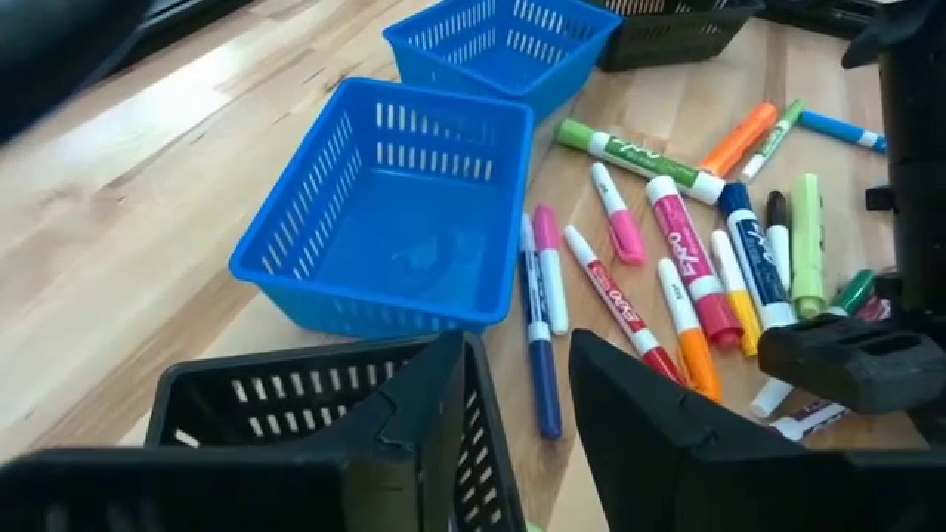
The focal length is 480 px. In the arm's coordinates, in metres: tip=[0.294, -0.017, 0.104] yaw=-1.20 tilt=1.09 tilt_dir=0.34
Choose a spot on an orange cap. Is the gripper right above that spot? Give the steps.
Orange cap: at (717, 163)
Spot straight below the gripper: (494, 459)
Offset right in the image ≈ 0.164 m
Offset up in the image ≈ 0.221 m
Image right, in the arm's axes = (cos(yaw), sin(yaw)) = (cos(-1.20), sin(-1.20)) = (0.362, -0.932)
Image up, in the arm's axes = (-sin(yaw), cos(yaw)) = (0.932, 0.362)
Move = offset right × image right + offset up × image up = 0.164 × (0.362, -0.932) + 0.221 × (0.932, 0.362) = (0.265, -0.073) m
Goal = tip + move = (0.294, -0.017) + (0.265, -0.073) = (0.559, -0.090) m
Distance to move = √(0.265² + (-0.073)²) = 0.275 m
Lined up (within 0.02 m)? 0.275 ≥ 0.02, so no
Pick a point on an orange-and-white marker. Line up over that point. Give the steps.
Orange-and-white marker: at (695, 348)
Spot straight below the gripper: (494, 459)
Offset right in the image ≈ 0.107 m
Offset up in the image ≈ 0.074 m
Image right, in the arm's axes = (cos(yaw), sin(yaw)) = (cos(-1.20), sin(-1.20)) = (0.362, -0.932)
Image up, in the arm's axes = (-sin(yaw), cos(yaw)) = (0.932, 0.362)
Move = offset right × image right + offset up × image up = 0.107 × (0.362, -0.932) + 0.074 × (0.932, 0.362) = (0.108, -0.073) m
Goal = tip + move = (0.294, -0.017) + (0.108, -0.073) = (0.402, -0.090) m
Distance to move = √(0.108² + (-0.073)²) = 0.130 m
Lined up before the move (within 0.02 m)? 0.130 ≥ 0.02, so no
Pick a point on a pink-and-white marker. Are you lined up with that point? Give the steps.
Pink-and-white marker: at (695, 266)
Spot straight below the gripper: (494, 459)
Offset right in the image ≈ 0.122 m
Offset up in the image ≈ 0.127 m
Image right, in the arm's axes = (cos(yaw), sin(yaw)) = (cos(-1.20), sin(-1.20)) = (0.362, -0.932)
Image up, in the arm's axes = (-sin(yaw), cos(yaw)) = (0.932, 0.362)
Move = offset right × image right + offset up × image up = 0.122 × (0.362, -0.932) + 0.127 × (0.932, 0.362) = (0.163, -0.068) m
Goal = tip + move = (0.294, -0.017) + (0.163, -0.068) = (0.457, -0.085) m
Distance to move = √(0.163² + (-0.068)²) = 0.177 m
Lined up (within 0.02 m)? 0.177 ≥ 0.02, so no
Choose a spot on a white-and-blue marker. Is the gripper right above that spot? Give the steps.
White-and-blue marker: at (846, 132)
Spot straight below the gripper: (494, 459)
Offset right in the image ≈ 0.294 m
Offset up in the image ≈ 0.281 m
Image right, in the arm's axes = (cos(yaw), sin(yaw)) = (cos(-1.20), sin(-1.20)) = (0.362, -0.932)
Image up, in the arm's axes = (-sin(yaw), cos(yaw)) = (0.932, 0.362)
Move = offset right × image right + offset up × image up = 0.294 × (0.362, -0.932) + 0.281 × (0.932, 0.362) = (0.368, -0.172) m
Goal = tip + move = (0.294, -0.017) + (0.368, -0.172) = (0.662, -0.189) m
Distance to move = √(0.368² + (-0.172)²) = 0.406 m
Lined up (within 0.02 m)? 0.406 ≥ 0.02, so no
